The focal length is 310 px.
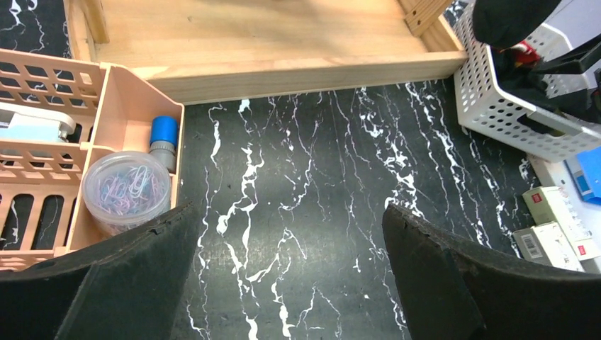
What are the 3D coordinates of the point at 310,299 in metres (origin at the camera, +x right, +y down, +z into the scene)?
(0.016, 0.133, 0.323)

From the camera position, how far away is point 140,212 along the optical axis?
0.741 feet

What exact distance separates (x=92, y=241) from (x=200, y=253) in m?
0.100

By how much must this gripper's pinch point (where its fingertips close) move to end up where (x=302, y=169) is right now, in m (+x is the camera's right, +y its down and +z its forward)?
(0.012, -0.022, 0.236)

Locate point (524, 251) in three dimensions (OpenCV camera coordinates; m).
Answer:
(0.329, 0.113, 0.433)

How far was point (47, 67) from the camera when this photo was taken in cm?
25.8

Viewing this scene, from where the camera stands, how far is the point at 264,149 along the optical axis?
1.247 ft

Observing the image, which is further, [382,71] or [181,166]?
[382,71]

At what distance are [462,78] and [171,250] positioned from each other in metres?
0.552

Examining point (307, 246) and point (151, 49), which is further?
point (151, 49)

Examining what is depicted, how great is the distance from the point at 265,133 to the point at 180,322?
229mm

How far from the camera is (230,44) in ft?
1.399

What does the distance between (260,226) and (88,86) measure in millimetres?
217

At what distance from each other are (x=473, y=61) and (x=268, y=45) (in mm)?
332

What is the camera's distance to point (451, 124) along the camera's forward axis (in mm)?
509

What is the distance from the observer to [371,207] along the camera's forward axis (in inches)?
15.45

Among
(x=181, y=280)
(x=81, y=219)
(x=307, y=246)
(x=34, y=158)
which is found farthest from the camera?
(x=307, y=246)

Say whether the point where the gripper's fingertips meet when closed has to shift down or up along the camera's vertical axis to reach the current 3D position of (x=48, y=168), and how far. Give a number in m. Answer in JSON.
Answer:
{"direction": "up", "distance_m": 0.022}

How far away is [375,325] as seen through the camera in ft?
1.091

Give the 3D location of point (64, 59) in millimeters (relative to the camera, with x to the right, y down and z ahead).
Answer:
(-193, -95, 253)

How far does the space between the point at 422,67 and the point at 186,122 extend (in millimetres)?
375

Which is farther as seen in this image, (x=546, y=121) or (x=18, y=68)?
(x=546, y=121)

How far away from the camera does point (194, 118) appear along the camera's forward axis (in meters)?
0.369

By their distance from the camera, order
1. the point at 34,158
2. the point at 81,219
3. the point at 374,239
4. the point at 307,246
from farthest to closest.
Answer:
the point at 374,239, the point at 307,246, the point at 34,158, the point at 81,219

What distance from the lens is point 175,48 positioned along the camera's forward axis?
39.5 cm

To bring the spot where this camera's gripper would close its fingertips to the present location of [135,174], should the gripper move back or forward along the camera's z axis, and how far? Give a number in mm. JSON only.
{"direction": "forward", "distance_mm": 85}

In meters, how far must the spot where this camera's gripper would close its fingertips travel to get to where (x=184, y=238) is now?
0.050
